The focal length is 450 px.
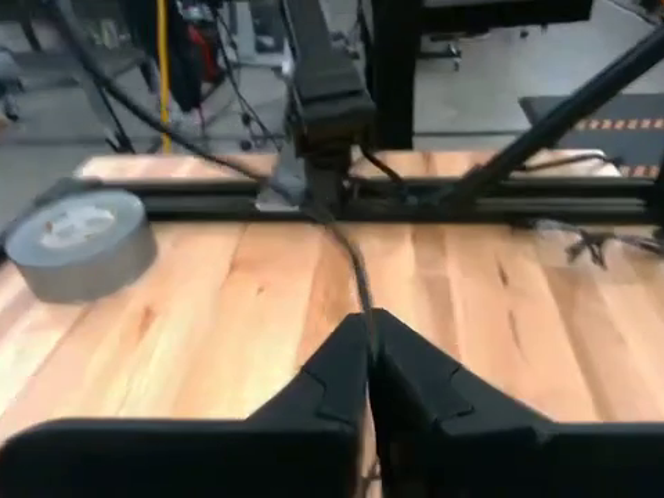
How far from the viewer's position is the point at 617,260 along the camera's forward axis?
435mm

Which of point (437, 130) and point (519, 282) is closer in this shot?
point (519, 282)

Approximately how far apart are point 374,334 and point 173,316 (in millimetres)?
365

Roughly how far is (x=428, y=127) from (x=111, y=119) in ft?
5.771

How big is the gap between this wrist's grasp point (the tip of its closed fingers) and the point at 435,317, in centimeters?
29.7

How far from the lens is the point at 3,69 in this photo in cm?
264.8

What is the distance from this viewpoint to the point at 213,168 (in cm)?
63.8

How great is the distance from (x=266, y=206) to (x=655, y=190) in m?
0.414

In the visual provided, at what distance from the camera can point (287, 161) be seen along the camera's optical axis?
1.790 ft

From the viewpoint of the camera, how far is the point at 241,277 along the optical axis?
452mm

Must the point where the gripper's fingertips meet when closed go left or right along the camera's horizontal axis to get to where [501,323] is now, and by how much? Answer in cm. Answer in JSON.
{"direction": "right", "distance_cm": 13.5}

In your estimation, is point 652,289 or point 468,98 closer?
point 652,289

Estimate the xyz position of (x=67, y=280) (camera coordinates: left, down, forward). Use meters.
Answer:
(0.253, 0.030, 0.423)

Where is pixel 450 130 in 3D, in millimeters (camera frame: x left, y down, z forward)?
(-648, -648, 2462)

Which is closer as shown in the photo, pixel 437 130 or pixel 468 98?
pixel 437 130

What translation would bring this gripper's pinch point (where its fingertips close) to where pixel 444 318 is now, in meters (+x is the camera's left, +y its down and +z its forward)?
(-0.089, 0.041, 0.282)

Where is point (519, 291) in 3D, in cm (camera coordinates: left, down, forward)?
(-17.2, 3.9, 41.2)

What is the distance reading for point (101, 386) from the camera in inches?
14.08

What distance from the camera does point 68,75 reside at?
8.790ft

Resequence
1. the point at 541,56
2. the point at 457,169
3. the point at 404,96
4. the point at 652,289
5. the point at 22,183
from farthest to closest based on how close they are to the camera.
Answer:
1. the point at 541,56
2. the point at 22,183
3. the point at 404,96
4. the point at 457,169
5. the point at 652,289

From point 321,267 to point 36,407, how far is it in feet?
0.882

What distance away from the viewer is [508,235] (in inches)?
18.76

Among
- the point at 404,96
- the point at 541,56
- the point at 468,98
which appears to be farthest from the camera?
the point at 541,56

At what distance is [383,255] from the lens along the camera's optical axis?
0.465m

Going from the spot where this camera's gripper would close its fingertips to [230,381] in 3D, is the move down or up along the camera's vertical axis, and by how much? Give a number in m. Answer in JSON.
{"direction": "down", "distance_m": 0.085}

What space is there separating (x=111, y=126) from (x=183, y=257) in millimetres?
2386

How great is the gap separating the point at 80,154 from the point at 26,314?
2415mm
